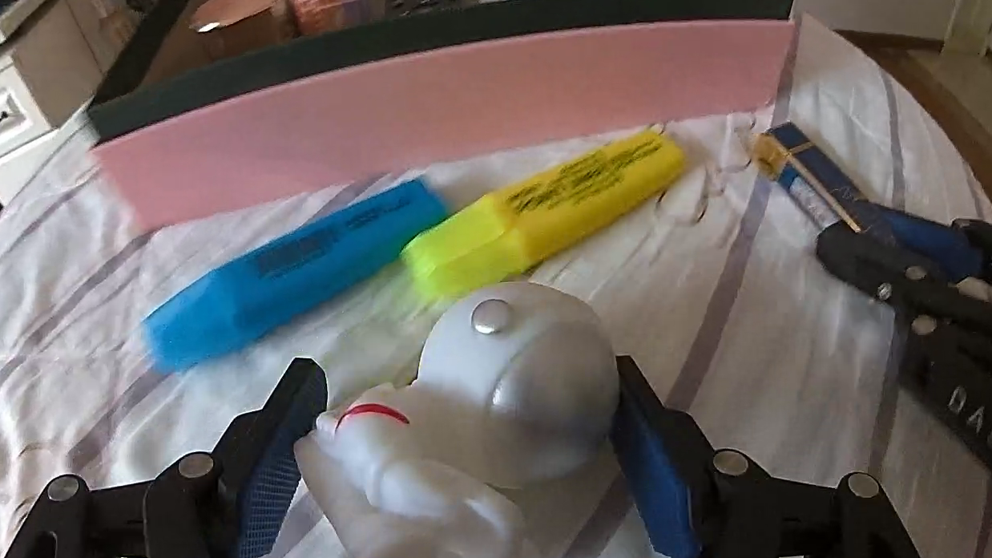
Determine the physical width of the yellow highlighter at pixel (525, 221). Measure in centimetres.
2.4 centimeters.
Between the yellow highlighter at pixel (525, 221) and the white toy at pixel (511, 398), which is further from where the shot was taken?
The yellow highlighter.
